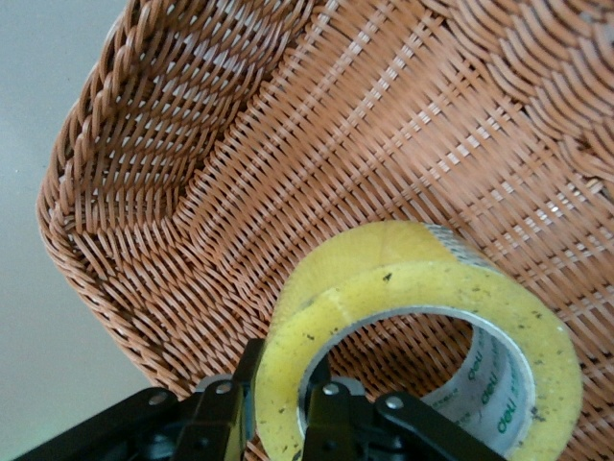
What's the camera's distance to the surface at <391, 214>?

18.0 centimetres.

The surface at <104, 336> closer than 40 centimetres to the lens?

Yes.

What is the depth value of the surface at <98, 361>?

29.3 centimetres.

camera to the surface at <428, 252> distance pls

11.6 centimetres.

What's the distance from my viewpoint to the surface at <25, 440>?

35.6 centimetres.

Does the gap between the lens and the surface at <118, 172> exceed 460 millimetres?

No.

